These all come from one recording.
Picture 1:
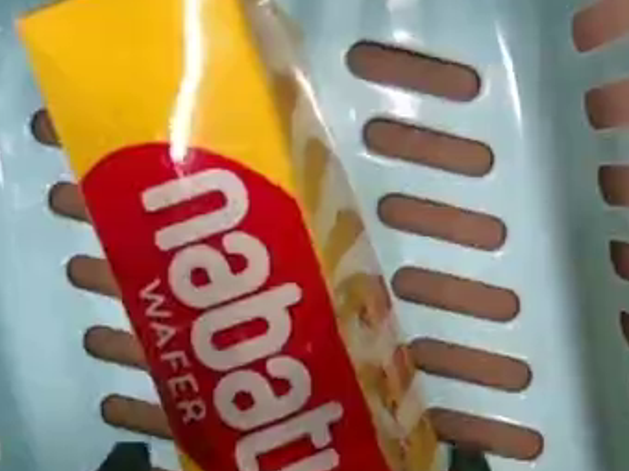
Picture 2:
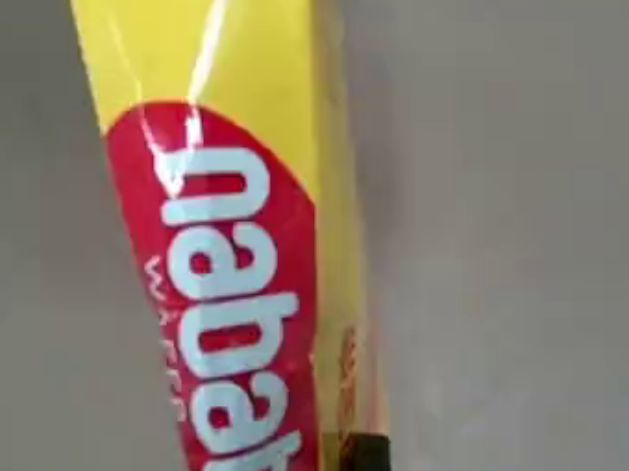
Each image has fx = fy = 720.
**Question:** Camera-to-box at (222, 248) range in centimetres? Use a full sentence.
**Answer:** The box at (222, 248) lies at roughly 8.9 cm from the camera.

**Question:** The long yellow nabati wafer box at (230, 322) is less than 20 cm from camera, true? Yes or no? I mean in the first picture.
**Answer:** yes

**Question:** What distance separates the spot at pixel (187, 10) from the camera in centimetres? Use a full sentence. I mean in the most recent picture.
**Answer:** The distance from the camera to the spot at pixel (187, 10) is 8.2 cm.

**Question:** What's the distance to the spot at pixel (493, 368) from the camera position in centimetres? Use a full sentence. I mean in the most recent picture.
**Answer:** The range from the camera to the spot at pixel (493, 368) is 22.4 cm.

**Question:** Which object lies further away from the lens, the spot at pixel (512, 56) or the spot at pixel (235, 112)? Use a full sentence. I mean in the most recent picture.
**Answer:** Of the spot at pixel (512, 56) and the spot at pixel (235, 112), the one sitting further away is the spot at pixel (512, 56).

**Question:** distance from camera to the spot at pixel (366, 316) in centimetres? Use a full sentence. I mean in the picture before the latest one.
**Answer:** Seen from the camera, the spot at pixel (366, 316) lies at a depth of 15.0 cm.

